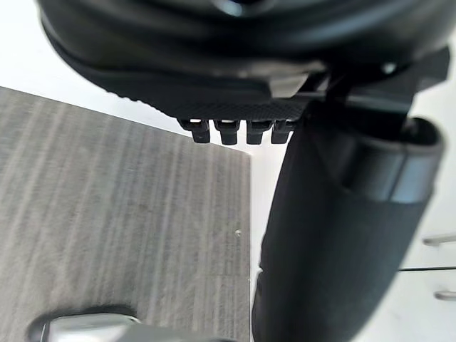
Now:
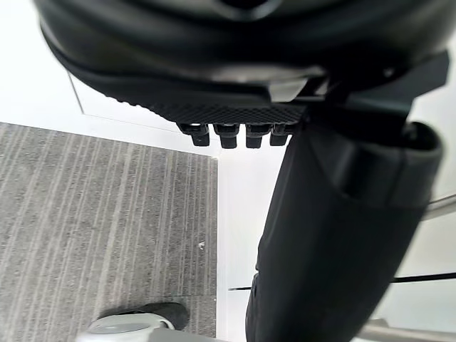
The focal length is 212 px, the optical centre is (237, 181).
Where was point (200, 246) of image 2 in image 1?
[237, 233]
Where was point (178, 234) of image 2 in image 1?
[219, 221]
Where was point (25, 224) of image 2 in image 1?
[90, 204]
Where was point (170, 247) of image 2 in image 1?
[213, 232]
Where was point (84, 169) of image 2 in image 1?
[139, 155]
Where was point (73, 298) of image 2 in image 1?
[135, 272]
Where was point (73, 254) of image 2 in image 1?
[133, 233]
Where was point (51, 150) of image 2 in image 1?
[109, 135]
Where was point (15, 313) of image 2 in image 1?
[84, 284]
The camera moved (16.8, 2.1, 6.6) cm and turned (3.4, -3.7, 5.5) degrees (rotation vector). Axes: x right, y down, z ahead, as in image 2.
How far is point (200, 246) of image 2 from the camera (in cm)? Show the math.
Same point in image 1: (237, 233)
Lens distortion: small
With the camera's turn undone = (237, 233) rotated by (-3.4, 3.7, -5.5) degrees = (257, 246)
Parallax in x = 257 - 200 = 57 px
Pixels from centre = 257 - 237 = 20 px
Depth = (focal length * move right - pixels from centre * move ahead) / parallax = (212 * 16.8 - 20 * 6.6) / 57 = (3561.6 - 132) / 57 = 3429.6 / 57 = 60.2 cm
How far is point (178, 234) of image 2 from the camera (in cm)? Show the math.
Same point in image 1: (219, 221)
Lens distortion: small
With the camera's turn undone = (219, 221) rotated by (-3.4, 3.7, -5.5) degrees = (237, 235)
Parallax in x = 237 - 178 = 59 px
Pixels from centre = 237 - 237 = 0 px
Depth = (focal length * move right - pixels from centre * move ahead) / parallax = (212 * 16.8 - 0 * 6.6) / 59 = (3561.6 - 0) / 59 = 3561.6 / 59 = 60.4 cm
